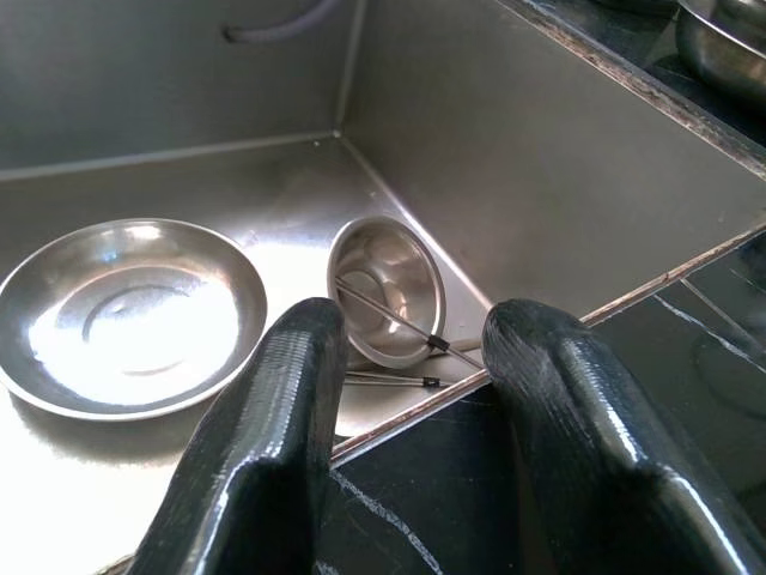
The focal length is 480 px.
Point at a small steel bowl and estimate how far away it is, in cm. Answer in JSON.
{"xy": [378, 256], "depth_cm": 42.4}
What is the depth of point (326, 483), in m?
0.079
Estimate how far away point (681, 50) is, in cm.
32.2
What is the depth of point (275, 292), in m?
0.419
